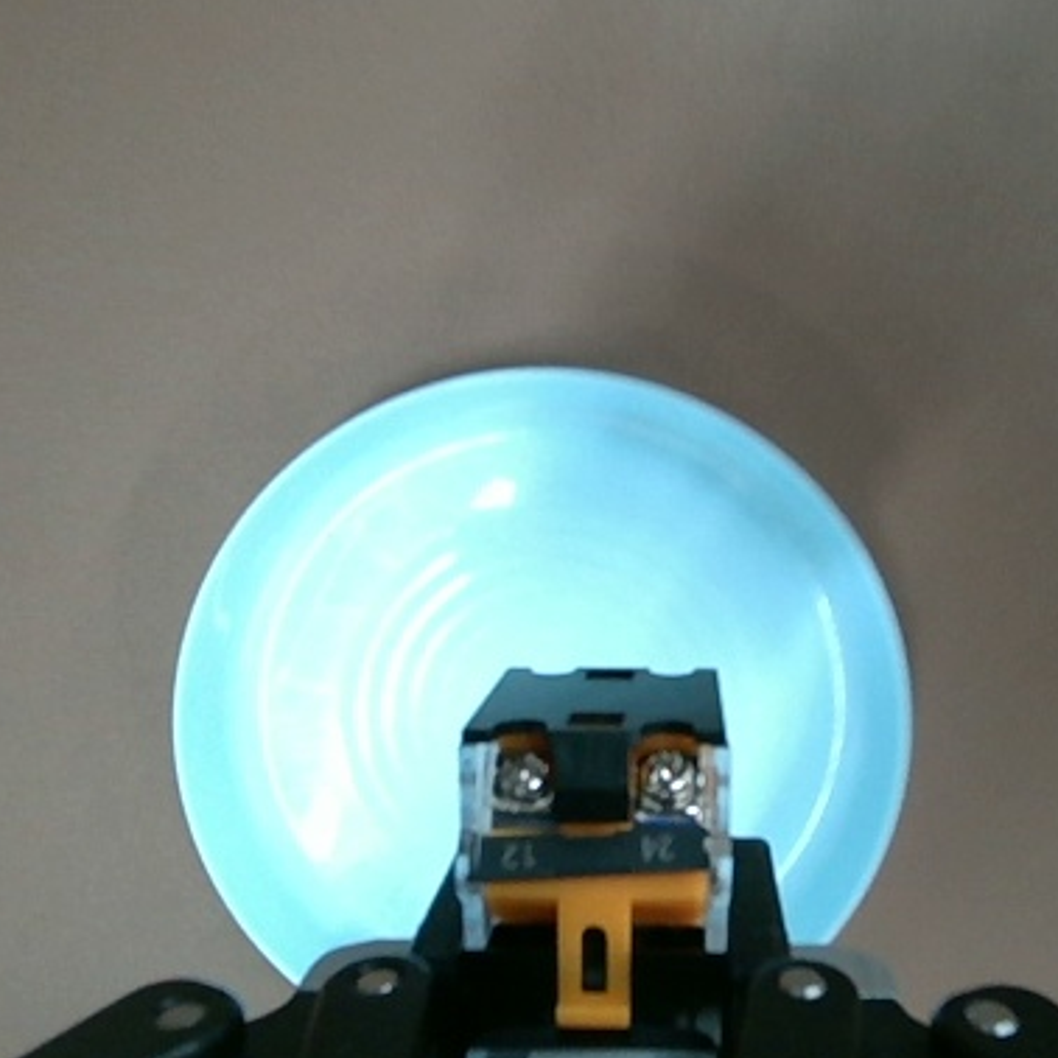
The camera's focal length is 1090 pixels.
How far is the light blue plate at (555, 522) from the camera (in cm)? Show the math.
Real span ≈ 18.3 cm
Edge pixels: (173, 690), (899, 639)
Apparent span = √((899 − 173)² + (690 − 639)²) = 728 px
Distance from the camera = focal length × real span / apparent span = 1090 × 18.3 / 728 = 27.4 cm
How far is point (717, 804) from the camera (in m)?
0.123
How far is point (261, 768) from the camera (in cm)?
27.9
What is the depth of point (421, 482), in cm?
27.0
